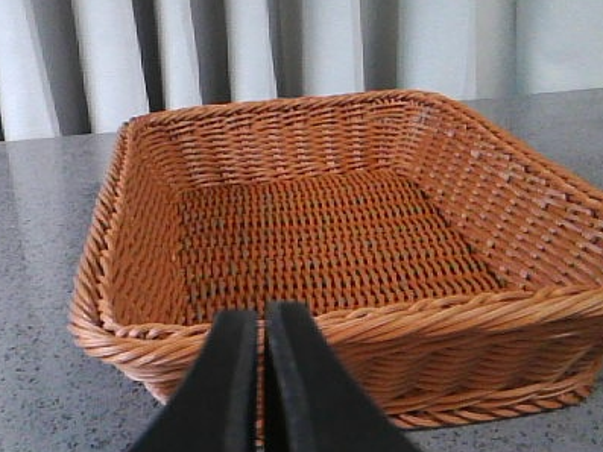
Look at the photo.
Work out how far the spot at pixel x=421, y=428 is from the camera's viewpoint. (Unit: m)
0.306 m.

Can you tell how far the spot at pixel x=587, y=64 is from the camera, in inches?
30.2 in.

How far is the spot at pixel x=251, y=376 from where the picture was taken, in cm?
9.4 cm.

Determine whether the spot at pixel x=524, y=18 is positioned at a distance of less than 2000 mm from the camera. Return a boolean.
True

